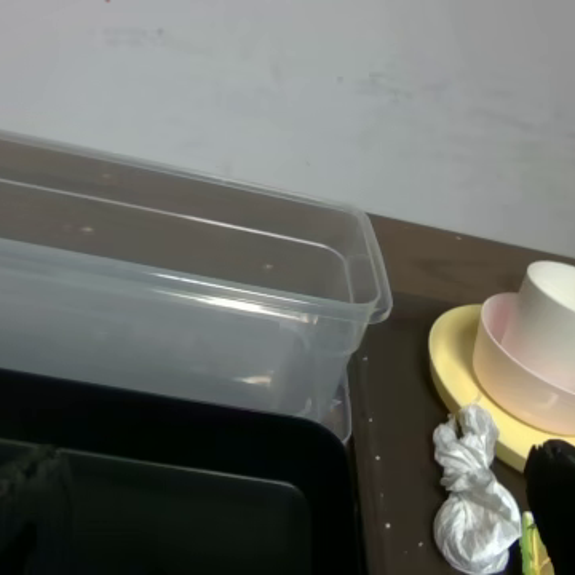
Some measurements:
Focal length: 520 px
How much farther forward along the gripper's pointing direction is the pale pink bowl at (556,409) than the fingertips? About 0.196 meters along the axis.
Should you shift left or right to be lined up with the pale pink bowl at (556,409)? I'm going with right.
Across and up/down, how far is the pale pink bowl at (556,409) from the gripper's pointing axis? Move 0.168 meters to the right and 0.145 meters down.
